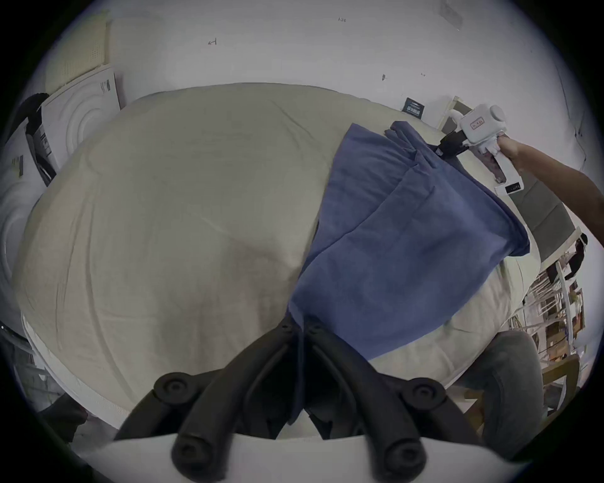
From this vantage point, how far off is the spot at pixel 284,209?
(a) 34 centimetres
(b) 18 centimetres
b
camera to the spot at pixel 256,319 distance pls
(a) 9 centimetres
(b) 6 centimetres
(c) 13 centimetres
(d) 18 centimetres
c
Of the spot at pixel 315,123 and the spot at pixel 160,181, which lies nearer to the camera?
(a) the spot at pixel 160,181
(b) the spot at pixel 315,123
a
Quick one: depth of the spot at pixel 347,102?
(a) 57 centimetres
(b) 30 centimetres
a
